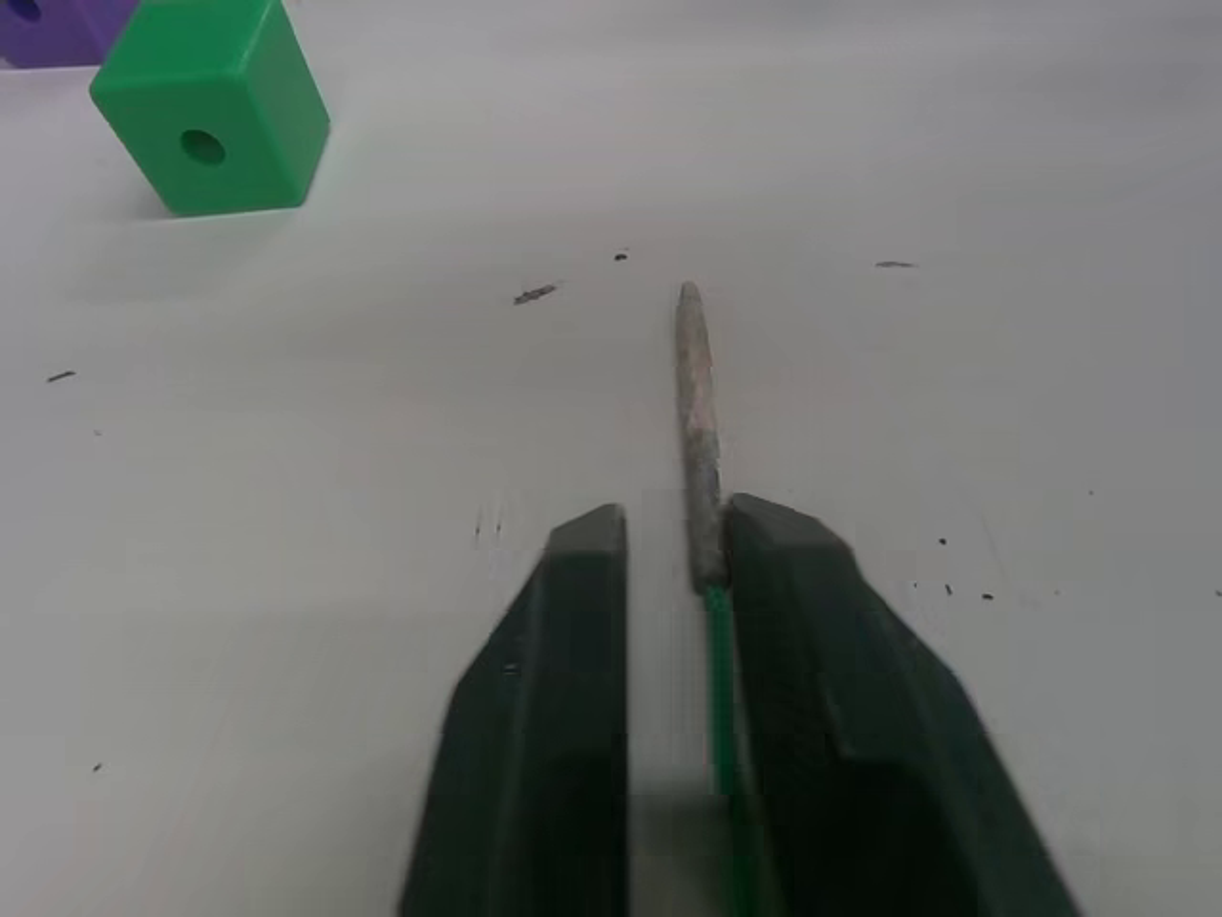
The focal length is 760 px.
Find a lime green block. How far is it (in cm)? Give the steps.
Location: (205, 90)
Endpoints: (98, 107), (323, 107)
Span in the image = 323 - 98 = 225 px
Physical span: about 4.2 cm
Distance from the camera = focal length * physical span / span in the image = 760 * 4.2 / 225 = 14.2 cm
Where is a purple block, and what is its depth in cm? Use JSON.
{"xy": [44, 33], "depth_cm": 18.7}
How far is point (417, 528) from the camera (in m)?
0.109
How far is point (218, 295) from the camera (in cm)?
14.1
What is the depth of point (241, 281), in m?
0.142
